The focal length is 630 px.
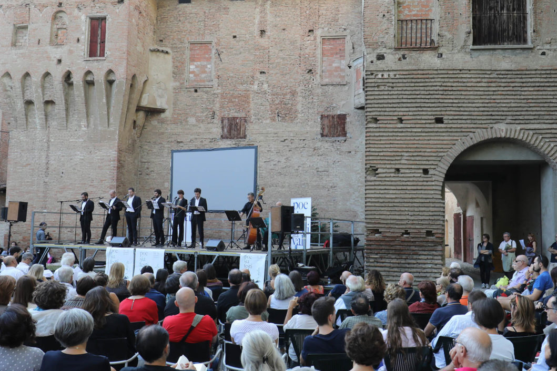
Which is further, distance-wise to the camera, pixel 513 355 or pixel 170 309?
pixel 170 309

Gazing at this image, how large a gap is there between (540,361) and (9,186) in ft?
66.3

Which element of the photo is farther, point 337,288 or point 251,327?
point 337,288

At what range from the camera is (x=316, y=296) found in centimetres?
618

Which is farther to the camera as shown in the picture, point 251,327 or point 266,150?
point 266,150

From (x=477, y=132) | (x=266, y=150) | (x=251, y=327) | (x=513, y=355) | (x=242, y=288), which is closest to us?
(x=513, y=355)

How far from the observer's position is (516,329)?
17.1 ft

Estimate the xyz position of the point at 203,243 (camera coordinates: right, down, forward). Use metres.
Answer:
(-1.82, 1.41, 15.67)

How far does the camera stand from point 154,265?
1534 centimetres

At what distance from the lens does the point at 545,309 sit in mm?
7740

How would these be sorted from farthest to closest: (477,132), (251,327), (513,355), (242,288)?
(477,132), (242,288), (251,327), (513,355)

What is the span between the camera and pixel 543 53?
47.6 ft

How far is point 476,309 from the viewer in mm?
4573

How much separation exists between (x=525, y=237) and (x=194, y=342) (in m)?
15.7

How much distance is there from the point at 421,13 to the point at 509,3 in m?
2.15

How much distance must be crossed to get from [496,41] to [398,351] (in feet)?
39.5

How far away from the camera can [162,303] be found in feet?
22.3

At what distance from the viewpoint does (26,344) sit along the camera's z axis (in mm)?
4359

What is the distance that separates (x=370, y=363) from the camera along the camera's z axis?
3768mm

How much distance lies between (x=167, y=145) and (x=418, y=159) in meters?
9.65

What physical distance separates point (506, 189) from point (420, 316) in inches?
617

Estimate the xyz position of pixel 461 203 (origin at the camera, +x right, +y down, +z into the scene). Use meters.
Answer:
(8.77, 0.84, 29.76)

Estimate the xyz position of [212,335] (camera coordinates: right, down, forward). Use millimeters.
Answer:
(-547, 1260, 5452)
